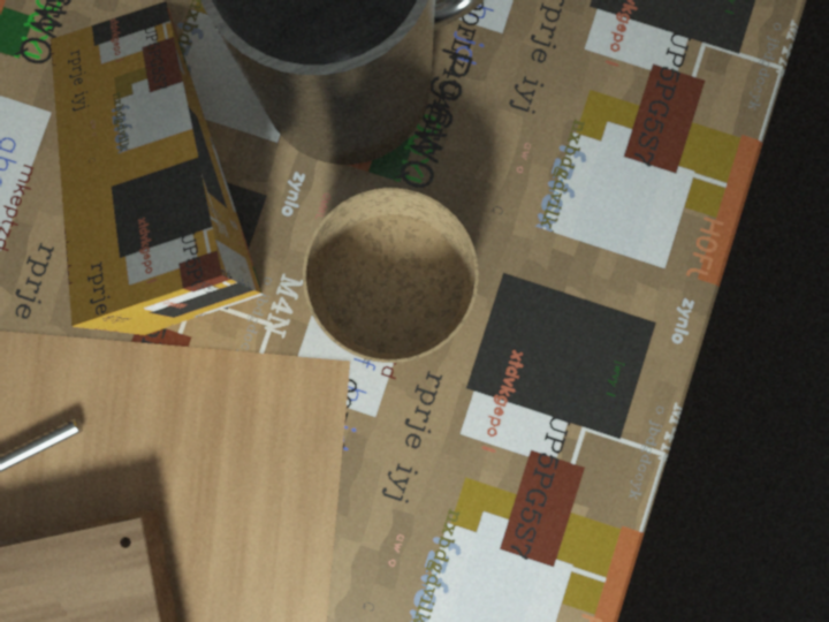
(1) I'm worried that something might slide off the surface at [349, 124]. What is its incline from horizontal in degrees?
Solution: 90
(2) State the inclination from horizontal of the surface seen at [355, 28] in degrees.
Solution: 0
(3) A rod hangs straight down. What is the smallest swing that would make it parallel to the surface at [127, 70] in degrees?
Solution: 62
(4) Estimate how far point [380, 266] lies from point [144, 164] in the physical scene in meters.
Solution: 0.099
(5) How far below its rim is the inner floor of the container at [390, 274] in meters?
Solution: 0.031
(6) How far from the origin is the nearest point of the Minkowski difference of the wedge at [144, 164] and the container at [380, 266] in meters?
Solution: 0.022
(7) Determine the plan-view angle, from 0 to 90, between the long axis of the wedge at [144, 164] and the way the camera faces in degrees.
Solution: 17
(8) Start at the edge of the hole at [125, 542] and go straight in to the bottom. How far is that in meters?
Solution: 0.005
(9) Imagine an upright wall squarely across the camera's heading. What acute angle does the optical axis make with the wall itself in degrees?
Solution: 4
